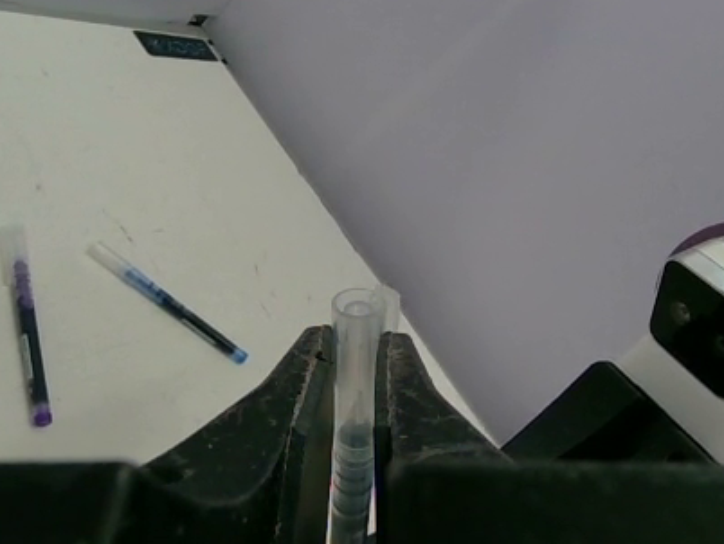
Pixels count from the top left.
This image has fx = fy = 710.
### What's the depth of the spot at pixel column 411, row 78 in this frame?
About 772 millimetres

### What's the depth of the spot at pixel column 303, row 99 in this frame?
About 840 millimetres

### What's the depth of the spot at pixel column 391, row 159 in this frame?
About 801 millimetres

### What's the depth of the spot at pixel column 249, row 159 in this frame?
About 733 millimetres

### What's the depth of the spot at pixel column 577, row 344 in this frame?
About 742 millimetres

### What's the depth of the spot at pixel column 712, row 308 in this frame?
About 231 millimetres

